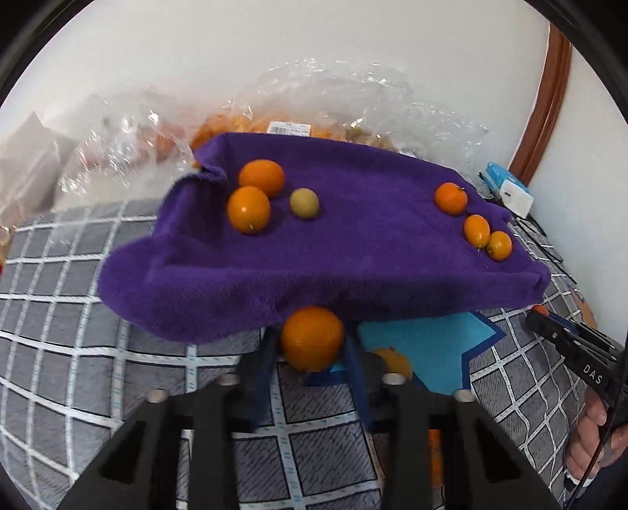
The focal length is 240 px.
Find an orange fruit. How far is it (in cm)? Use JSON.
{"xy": [311, 338], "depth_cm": 10.6}
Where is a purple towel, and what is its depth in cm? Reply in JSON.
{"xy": [334, 251], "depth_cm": 17.5}
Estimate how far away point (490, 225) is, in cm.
23.0
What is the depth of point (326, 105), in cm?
30.5
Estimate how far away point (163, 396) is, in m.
0.062
